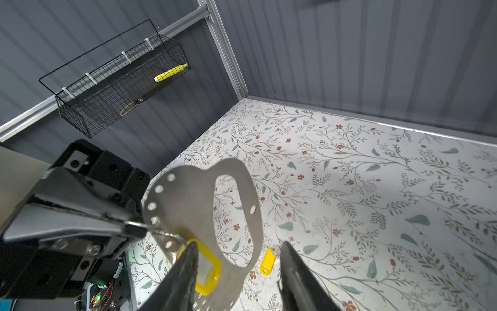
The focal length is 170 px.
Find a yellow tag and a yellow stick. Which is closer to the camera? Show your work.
Yellow tag: at (270, 258), depth ≈ 35.2 cm
Yellow stick: at (178, 68), depth ≈ 56.6 cm
Comparison: 35.2 < 56.6
Closer: yellow tag
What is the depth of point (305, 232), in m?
0.361
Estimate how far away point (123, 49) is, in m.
0.587
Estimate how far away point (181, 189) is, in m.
0.105
